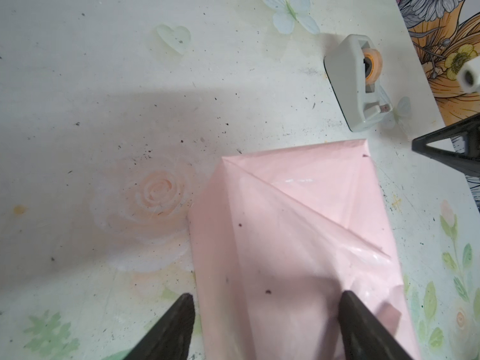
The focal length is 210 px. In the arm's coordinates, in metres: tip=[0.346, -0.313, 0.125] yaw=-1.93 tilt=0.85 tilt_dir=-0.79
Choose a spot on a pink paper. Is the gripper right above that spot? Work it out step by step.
Pink paper: at (293, 239)
Where the gripper would land: (266, 307)
Error right in the picture ≈ 0.004 m
Error up in the picture ≈ 0.027 m
Picture right, in the arm's axes = (cos(yaw), sin(yaw)) = (cos(-1.93), sin(-1.93)) = (-0.352, -0.936)
Picture up, in the arm's axes = (-sin(yaw), cos(yaw)) = (0.936, -0.352)
Move = error right * picture right + error up * picture up = 0.004 * (-0.352, -0.936) + 0.027 * (0.936, -0.352) = (0.024, -0.013) m
New position = tip + move = (0.346, -0.313) + (0.024, -0.013) = (0.370, -0.326) m
Distance to move = sqrt(0.024^2 + (-0.013)^2) = 0.027 m
Lined up (within 0.02 m)? 0.027 >= 0.02, so no
